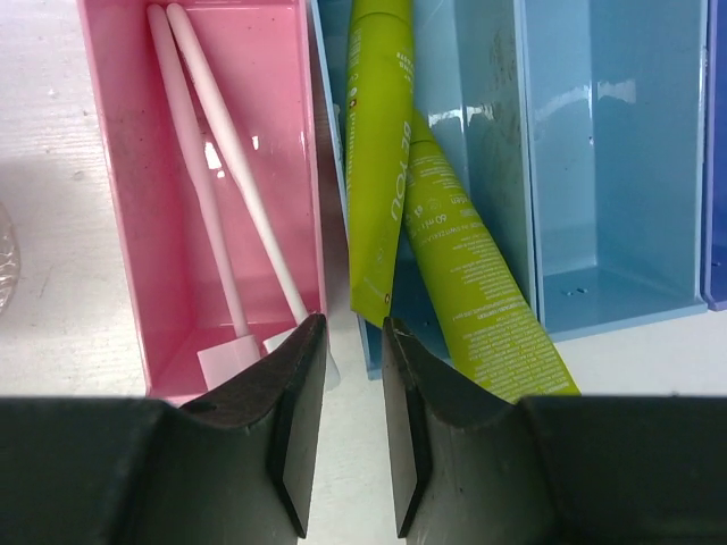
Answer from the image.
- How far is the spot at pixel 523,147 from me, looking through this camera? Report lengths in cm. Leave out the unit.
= 16.7
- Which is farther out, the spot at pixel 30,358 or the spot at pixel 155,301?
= spot at pixel 30,358
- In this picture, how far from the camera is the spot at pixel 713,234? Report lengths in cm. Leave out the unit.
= 26.0
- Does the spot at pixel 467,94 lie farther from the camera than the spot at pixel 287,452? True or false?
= true
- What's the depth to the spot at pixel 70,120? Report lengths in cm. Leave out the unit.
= 21.4
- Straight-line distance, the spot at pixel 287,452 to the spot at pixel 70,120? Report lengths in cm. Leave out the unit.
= 21.8
